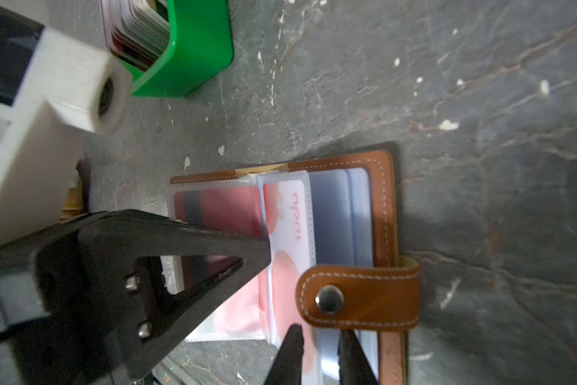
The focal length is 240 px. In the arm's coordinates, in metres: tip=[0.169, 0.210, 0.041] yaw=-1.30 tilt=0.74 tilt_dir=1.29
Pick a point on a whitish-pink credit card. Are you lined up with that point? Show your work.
Whitish-pink credit card: pixel (292, 220)
Spot straight below the gripper: (358, 301)
Gap right in the image ~ -0.029 m
Gap up in the image ~ 0.036 m
Image right, in the arm's axes = (cos(yaw), sin(yaw)) = (cos(-1.30), sin(-1.30)) = (0.267, -0.964)
Image up, in the arm's axes = (-sin(yaw), cos(yaw)) = (0.964, 0.267)
Move = gap right * image right + gap up * image up = -0.029 * (0.267, -0.964) + 0.036 * (0.964, 0.267) = (0.027, 0.038) m
Goal = tip + move = (0.169, 0.210) + (0.027, 0.038) = (0.196, 0.248) m
Length of the move = sqrt(0.027**2 + 0.038**2) = 0.047 m
Lined up (within 0.02 m)? 0.047 >= 0.02, so no
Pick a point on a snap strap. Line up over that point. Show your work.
Snap strap: pixel (360, 299)
Spot straight below the gripper: (358, 301)
Gap right in the image ~ 0.016 m
Gap up in the image ~ 0.018 m
Image right, in the arm's axes = (cos(yaw), sin(yaw)) = (cos(-1.30), sin(-1.30)) = (0.267, -0.964)
Image up, in the arm's axes = (-sin(yaw), cos(yaw)) = (0.964, 0.267)
Move = gap right * image right + gap up * image up = 0.016 * (0.267, -0.964) + 0.018 * (0.964, 0.267) = (0.022, -0.011) m
Goal = tip + move = (0.169, 0.210) + (0.022, -0.011) = (0.191, 0.199) m
Length of the move = sqrt(0.022**2 + (-0.011)**2) = 0.025 m
Lined up already (within 0.02 m)? 0.025 >= 0.02, so no
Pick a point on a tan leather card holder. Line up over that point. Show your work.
Tan leather card holder: pixel (383, 204)
Spot straight below the gripper: (358, 301)
Gap right in the image ~ 0.015 m
Gap up in the image ~ 0.047 m
Image right, in the arm's axes = (cos(yaw), sin(yaw)) = (cos(-1.30), sin(-1.30)) = (0.267, -0.964)
Image up, in the arm's axes = (-sin(yaw), cos(yaw)) = (0.964, 0.267)
Move = gap right * image right + gap up * image up = 0.015 * (0.267, -0.964) + 0.047 * (0.964, 0.267) = (0.049, -0.002) m
Goal = tip + move = (0.169, 0.210) + (0.049, -0.002) = (0.218, 0.208) m
Length of the move = sqrt(0.049**2 + (-0.002)**2) = 0.049 m
Lined up already (within 0.02 m)? 0.049 >= 0.02, so no
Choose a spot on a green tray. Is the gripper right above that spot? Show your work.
Green tray: pixel (197, 45)
Spot straight below the gripper: (358, 301)
Gap right in the image ~ -0.083 m
Gap up in the image ~ 0.121 m
Image right, in the arm's axes = (cos(yaw), sin(yaw)) = (cos(-1.30), sin(-1.30)) = (0.267, -0.964)
Image up, in the arm's axes = (-sin(yaw), cos(yaw)) = (0.964, 0.267)
Move = gap right * image right + gap up * image up = -0.083 * (0.267, -0.964) + 0.121 * (0.964, 0.267) = (0.094, 0.112) m
Goal = tip + move = (0.169, 0.210) + (0.094, 0.112) = (0.263, 0.322) m
Length of the move = sqrt(0.094**2 + 0.112**2) = 0.146 m
Lined up (within 0.02 m)? 0.146 >= 0.02, so no
